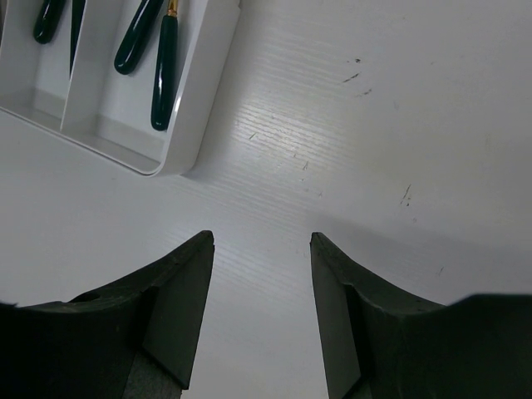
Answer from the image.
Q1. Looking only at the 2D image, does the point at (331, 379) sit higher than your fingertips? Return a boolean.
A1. False

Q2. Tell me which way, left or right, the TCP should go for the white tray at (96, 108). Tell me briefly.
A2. Left!

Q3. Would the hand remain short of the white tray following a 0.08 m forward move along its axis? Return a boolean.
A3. true

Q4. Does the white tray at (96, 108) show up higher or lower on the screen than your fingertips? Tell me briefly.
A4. The white tray at (96, 108) is higher in the shot.

